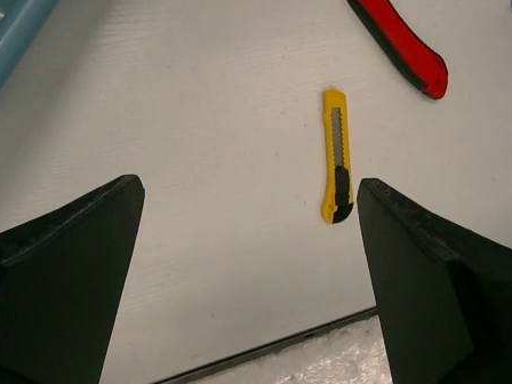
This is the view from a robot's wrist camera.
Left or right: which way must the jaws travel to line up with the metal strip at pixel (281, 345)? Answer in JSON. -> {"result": "right"}
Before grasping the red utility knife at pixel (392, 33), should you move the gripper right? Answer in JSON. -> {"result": true}
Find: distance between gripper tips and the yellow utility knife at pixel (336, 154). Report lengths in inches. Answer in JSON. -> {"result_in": 11.3}
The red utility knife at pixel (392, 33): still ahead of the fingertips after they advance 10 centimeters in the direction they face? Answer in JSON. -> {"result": true}
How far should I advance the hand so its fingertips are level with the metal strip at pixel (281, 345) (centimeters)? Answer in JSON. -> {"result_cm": 3.0}
